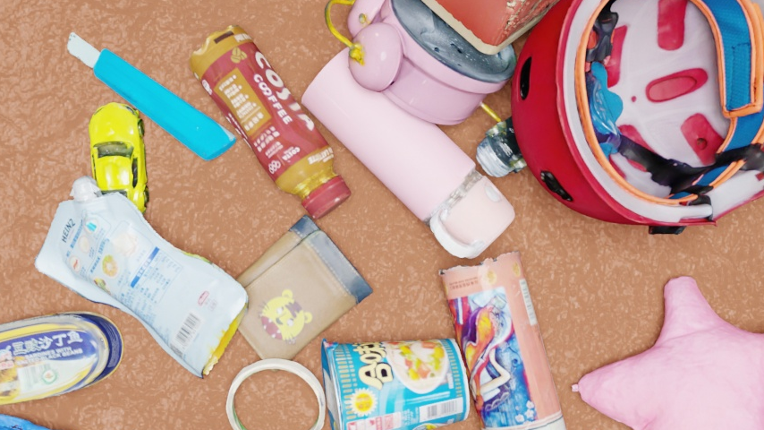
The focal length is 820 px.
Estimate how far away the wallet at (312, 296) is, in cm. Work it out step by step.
Opposite edges: (241, 334), (341, 251)
True size across the view ≈ 11.4 cm
Size in pixels = √((341 - 241)² + (334 - 251)²) = 130 px
Distance = focal length × true size / size in pixels = 820 × 11.4 / 130 = 71.9 cm
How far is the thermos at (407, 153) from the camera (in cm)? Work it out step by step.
Opposite edges: (323, 67), (493, 241)
True size across the view ≈ 20.2 cm
Size in pixels = √((493 - 323)² + (241 - 67)²) = 243 px
Distance = focal length × true size / size in pixels = 820 × 20.2 / 243 = 68.2 cm
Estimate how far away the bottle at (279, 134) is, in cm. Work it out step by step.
Opposite edges: (208, 36), (335, 208)
True size across the view ≈ 18.3 cm
Size in pixels = √((335 - 208)² + (208 - 36)²) = 214 px
Distance = focal length × true size / size in pixels = 820 × 18.3 / 214 = 70.1 cm
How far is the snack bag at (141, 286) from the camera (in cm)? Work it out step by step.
Opposite edges: (55, 213), (233, 334)
True size across the view ≈ 18.5 cm
Size in pixels = √((233 - 55)² + (334 - 213)²) = 215 px
Distance = focal length × true size / size in pixels = 820 × 18.5 / 215 = 70.6 cm
